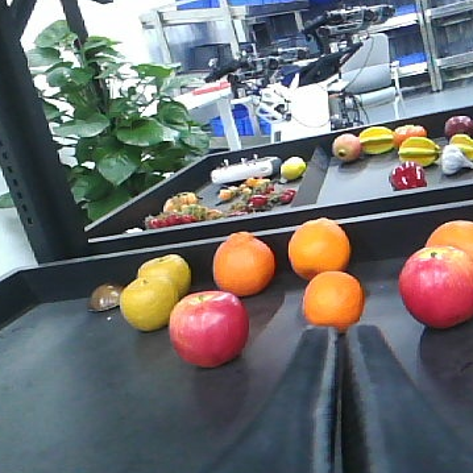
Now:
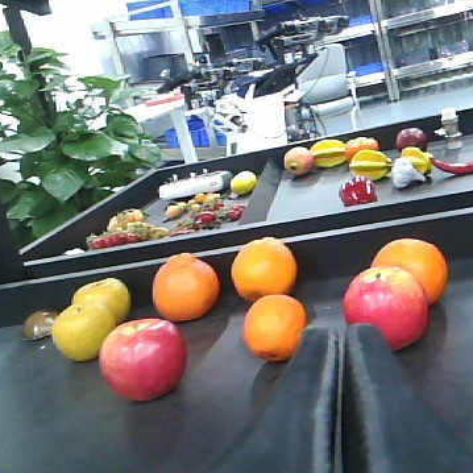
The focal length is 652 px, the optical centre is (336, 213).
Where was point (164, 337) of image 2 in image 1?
[228, 308]
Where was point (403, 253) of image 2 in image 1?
[457, 234]
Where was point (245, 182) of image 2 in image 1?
[295, 167]
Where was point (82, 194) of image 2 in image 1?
[134, 178]
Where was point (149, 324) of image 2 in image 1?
[213, 296]
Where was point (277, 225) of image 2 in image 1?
[329, 208]
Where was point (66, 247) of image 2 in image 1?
[126, 226]
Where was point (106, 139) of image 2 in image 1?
[157, 125]
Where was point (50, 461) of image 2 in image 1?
[125, 419]
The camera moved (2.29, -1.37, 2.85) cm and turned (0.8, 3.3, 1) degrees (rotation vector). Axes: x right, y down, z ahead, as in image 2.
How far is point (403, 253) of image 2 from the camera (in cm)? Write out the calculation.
Match in image 1: (457, 234)
Lens distortion: small
With the camera's turn undone = (457, 234) rotated by (-0.8, -3.3, -1) degrees = (419, 241)
Disparity in x = 419 - 403 = 16 px
Pixels from centre = 419 - 336 = 83 px
Depth = (focal length * move right - pixels from centre * move ahead) / disparity = (652 * 2.29 - 83 * 2.85) / 16 = (1493.08 - 236.55) / 16 = 1256.53 / 16 = 78.5 cm
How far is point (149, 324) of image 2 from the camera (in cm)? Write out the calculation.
Match in image 1: (213, 296)
Lens distortion: small
With the camera's turn undone = (213, 296) rotated by (-0.8, -3.3, -1) degrees = (175, 309)
Disparity in x = 175 - 149 = 26 px
Pixels from centre = 175 - 336 = -161 px
Depth = (focal length * move right - pixels from centre * move ahead) / disparity = (652 * 2.29 - (-161) * 2.85) / 26 = (1493.08 - (-458.85)) / 26 = 1951.93 / 26 = 75.1 cm
